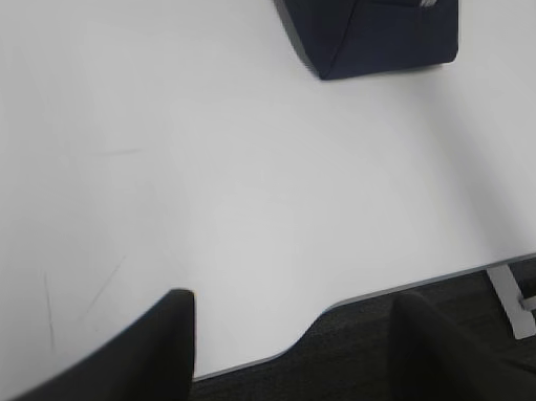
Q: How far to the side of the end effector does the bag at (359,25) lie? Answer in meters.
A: 0.052 meters right
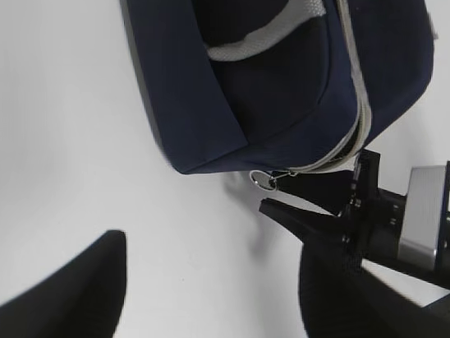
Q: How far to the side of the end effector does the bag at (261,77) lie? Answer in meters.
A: 0.028 meters right
